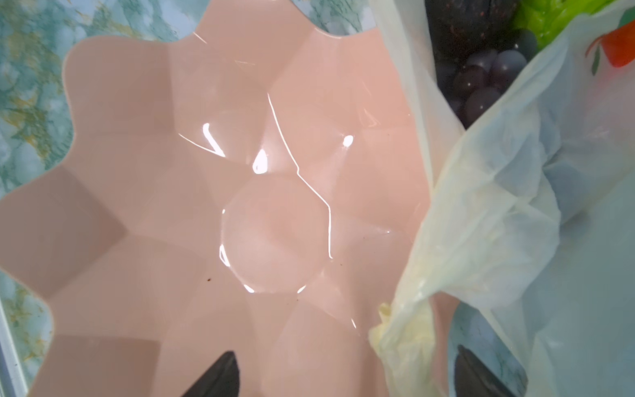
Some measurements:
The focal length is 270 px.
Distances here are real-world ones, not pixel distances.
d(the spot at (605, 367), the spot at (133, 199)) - 26.0 centimetres
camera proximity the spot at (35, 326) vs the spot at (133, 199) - the spot at (133, 199)
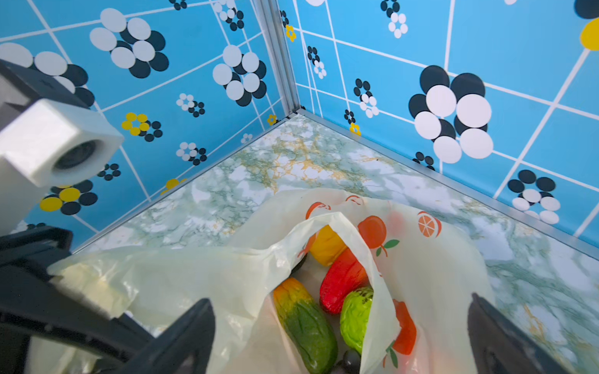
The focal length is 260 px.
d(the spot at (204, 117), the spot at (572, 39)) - 68.8 centimetres
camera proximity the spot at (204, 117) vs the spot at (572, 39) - the spot at (572, 39)
